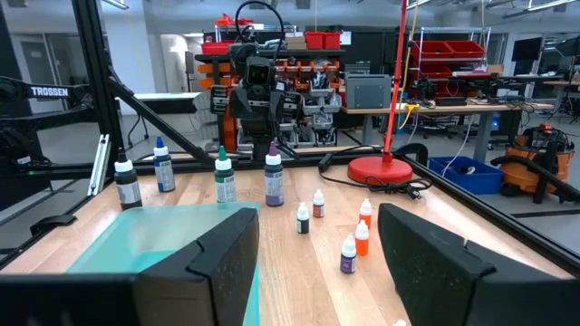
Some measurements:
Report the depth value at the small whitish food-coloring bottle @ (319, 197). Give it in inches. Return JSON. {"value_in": 19.8}
